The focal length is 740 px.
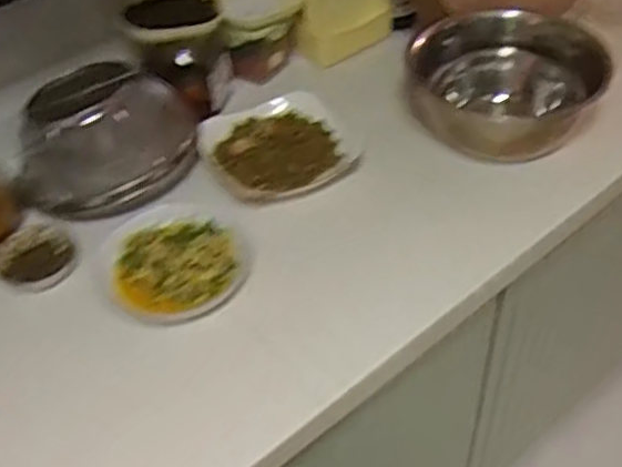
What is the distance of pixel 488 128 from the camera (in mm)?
924

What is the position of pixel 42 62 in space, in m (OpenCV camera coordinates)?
(-0.369, -0.235, 1.008)

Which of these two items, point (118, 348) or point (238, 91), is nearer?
point (118, 348)

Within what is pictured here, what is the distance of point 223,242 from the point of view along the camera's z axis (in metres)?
0.86

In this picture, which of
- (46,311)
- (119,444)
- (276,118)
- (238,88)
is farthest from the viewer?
(238,88)

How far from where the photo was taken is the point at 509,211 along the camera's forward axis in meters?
0.89

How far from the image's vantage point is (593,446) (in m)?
1.51

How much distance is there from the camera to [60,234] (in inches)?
34.88

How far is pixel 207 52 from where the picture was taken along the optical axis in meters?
1.02

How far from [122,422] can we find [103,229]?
262mm

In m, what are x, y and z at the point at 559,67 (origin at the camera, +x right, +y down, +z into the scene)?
(0.310, -0.207, 0.923)

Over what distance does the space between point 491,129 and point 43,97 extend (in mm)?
573

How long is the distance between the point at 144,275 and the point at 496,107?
1.699 ft

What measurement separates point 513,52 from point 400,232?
30.0 cm

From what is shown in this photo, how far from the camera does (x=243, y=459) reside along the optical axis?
0.69 m

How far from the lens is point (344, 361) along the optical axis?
2.471 feet

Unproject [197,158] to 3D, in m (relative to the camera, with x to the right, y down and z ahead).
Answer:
(-0.150, -0.100, 0.974)

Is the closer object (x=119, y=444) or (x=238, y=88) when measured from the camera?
(x=119, y=444)

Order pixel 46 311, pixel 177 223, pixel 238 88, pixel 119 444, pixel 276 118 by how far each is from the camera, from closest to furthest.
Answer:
pixel 119 444 → pixel 46 311 → pixel 177 223 → pixel 276 118 → pixel 238 88

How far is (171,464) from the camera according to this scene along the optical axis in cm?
68.9

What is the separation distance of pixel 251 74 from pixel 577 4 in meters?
0.56

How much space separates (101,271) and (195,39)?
1.150 ft

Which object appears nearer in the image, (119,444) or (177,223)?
(119,444)
